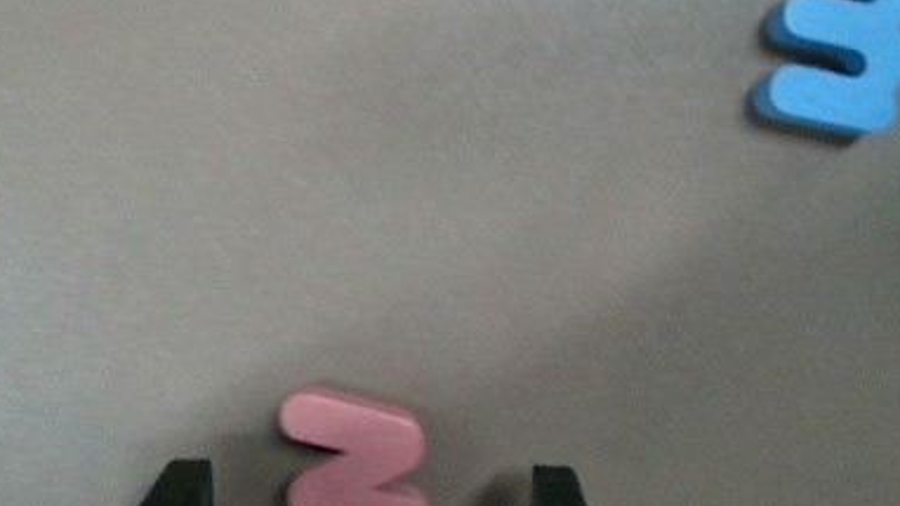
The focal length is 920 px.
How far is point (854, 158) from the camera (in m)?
0.172
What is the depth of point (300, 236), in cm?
16.5
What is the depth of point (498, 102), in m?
0.167
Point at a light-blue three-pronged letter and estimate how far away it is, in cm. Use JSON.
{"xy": [842, 27], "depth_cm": 16.5}
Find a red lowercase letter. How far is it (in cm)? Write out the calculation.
Position in the image: (359, 495)
Edge pixels: (285, 497), (402, 486)
Size in the image = √((402 − 285)² + (497 − 486)²) = 118 px
Real size ≈ 2.1 cm
Depth = focal length × real size / size in the image = 920 × 2.1 / 118 = 16.4 cm
